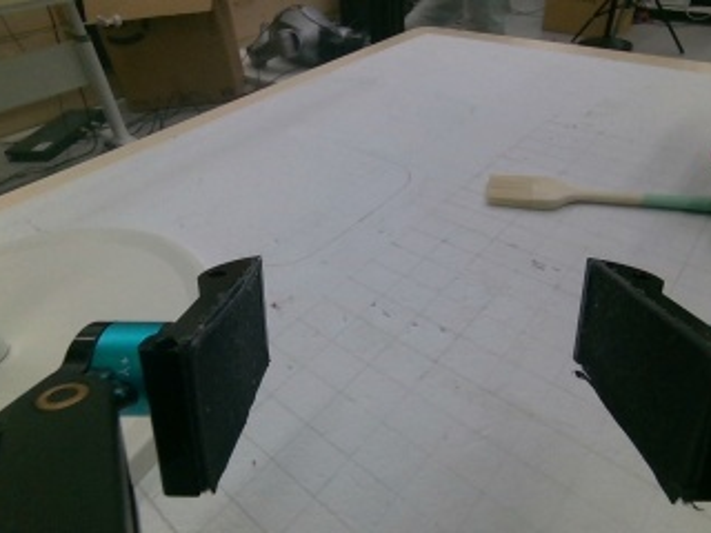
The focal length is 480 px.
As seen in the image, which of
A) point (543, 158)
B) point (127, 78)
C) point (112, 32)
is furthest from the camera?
point (127, 78)

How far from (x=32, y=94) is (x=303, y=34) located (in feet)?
4.19

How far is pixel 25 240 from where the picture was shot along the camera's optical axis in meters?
0.30

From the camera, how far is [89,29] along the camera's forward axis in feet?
6.68

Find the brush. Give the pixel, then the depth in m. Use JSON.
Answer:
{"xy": [594, 198], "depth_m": 0.304}

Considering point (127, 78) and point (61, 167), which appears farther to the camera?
point (127, 78)

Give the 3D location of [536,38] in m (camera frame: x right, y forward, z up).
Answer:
(1.077, 2.804, 1.354)

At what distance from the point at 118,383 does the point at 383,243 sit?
22.4 centimetres

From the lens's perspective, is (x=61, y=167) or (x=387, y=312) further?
(x=61, y=167)

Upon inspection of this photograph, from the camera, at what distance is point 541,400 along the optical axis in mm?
198

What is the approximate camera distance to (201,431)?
7.3cm

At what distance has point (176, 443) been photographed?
7.2cm

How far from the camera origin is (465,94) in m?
0.47

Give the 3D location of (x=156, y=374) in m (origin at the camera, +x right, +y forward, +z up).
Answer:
(-0.028, 0.070, -0.016)

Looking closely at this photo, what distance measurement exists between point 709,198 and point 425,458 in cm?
25.0

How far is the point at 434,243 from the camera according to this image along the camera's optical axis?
28.8cm

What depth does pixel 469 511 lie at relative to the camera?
167 millimetres

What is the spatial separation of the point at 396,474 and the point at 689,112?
411 mm
